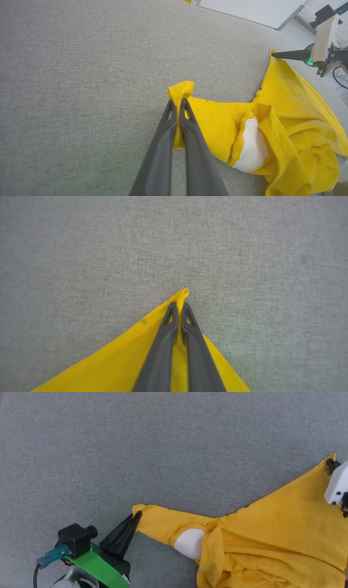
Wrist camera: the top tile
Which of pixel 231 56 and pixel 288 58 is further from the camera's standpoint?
pixel 288 58

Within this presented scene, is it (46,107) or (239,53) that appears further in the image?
(239,53)

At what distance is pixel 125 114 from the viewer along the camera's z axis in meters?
0.143

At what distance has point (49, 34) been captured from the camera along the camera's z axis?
0.154m

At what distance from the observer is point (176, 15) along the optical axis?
0.889 ft

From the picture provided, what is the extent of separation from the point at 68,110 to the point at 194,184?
133 mm

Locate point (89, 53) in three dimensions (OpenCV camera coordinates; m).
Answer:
(-0.102, -0.048, 0.160)

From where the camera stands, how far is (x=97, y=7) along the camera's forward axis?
0.202 meters

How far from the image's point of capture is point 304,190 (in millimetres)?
148

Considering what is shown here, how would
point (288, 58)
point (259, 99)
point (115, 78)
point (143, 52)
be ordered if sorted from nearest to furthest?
point (115, 78)
point (143, 52)
point (259, 99)
point (288, 58)

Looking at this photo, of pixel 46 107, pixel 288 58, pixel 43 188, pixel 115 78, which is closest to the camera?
pixel 43 188

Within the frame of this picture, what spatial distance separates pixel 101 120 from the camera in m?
0.133

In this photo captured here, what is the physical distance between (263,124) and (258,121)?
0.015 metres

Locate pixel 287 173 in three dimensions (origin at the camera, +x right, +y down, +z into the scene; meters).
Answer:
(0.133, 0.094, 0.146)

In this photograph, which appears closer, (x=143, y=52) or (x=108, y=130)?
(x=108, y=130)

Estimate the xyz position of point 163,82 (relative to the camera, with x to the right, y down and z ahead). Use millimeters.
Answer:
(-14, -14, 178)

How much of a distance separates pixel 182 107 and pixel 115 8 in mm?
217

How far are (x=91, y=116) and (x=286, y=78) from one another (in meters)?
0.369

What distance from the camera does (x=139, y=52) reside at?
0.187m

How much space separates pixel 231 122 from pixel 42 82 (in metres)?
0.196

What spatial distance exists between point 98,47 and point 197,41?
0.545 ft

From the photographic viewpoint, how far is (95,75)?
0.492ft

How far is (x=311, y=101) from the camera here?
0.263m
